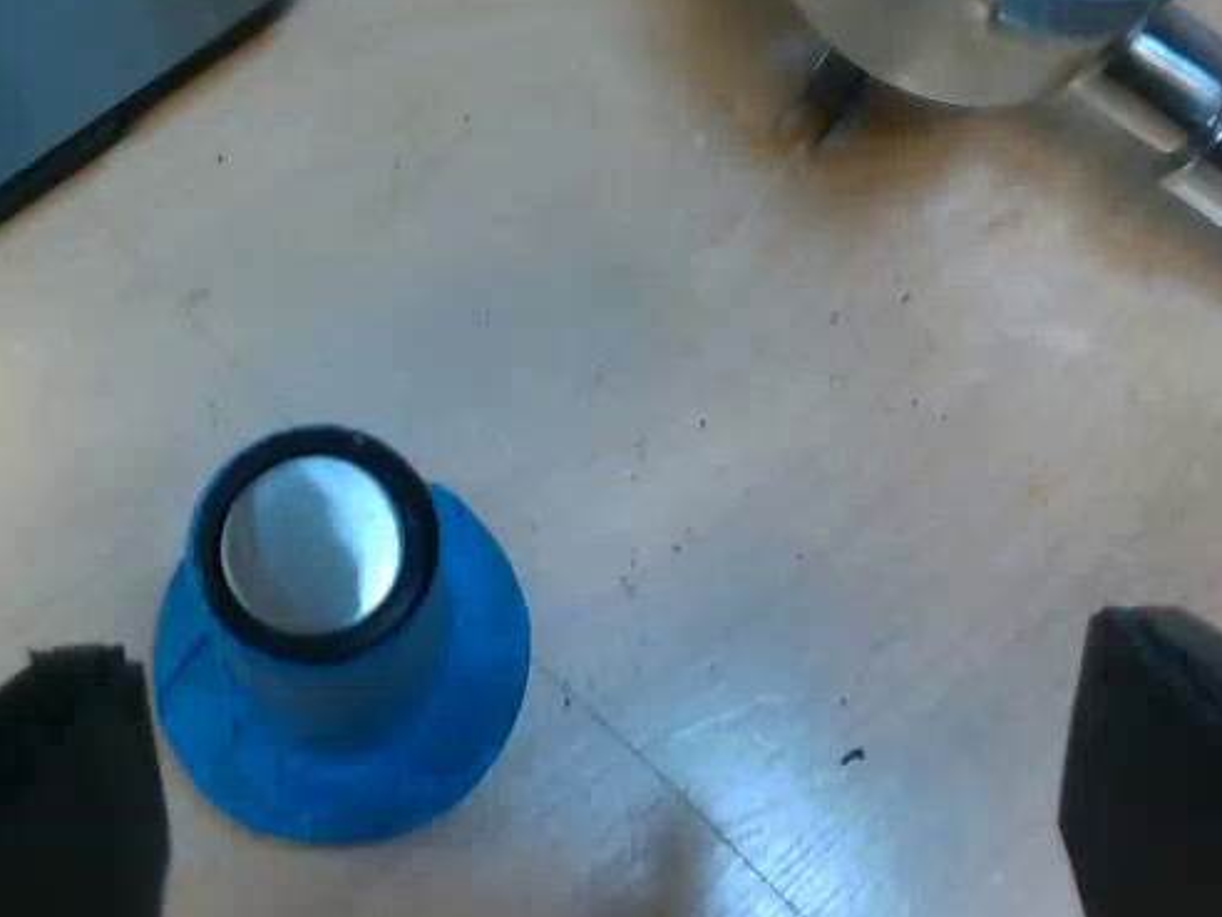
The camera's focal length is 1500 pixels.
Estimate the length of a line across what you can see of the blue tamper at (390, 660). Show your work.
True size ≈ 4.9 cm
Opposite edges: (172, 584), (516, 705)
Apparent size = √((516 − 172)² + (705 − 584)²) = 365 px
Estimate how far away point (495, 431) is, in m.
0.226
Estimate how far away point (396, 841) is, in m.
0.205
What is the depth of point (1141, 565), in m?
0.229
